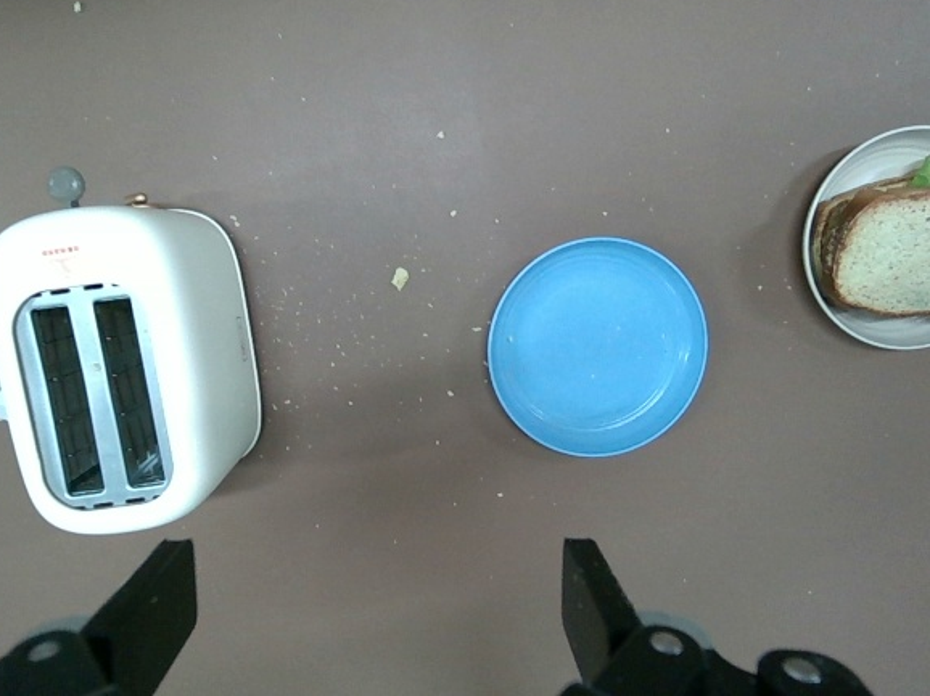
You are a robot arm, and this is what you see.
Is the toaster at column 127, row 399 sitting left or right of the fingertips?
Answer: Left.
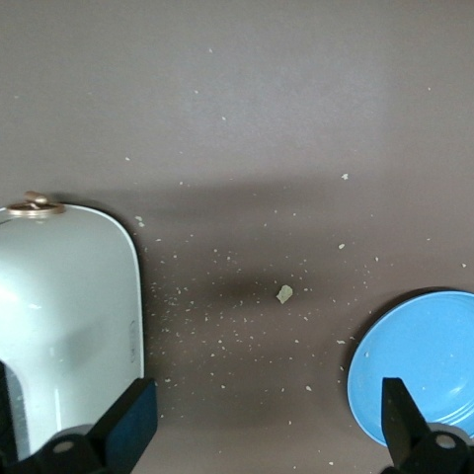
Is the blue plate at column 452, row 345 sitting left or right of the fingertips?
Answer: Right.
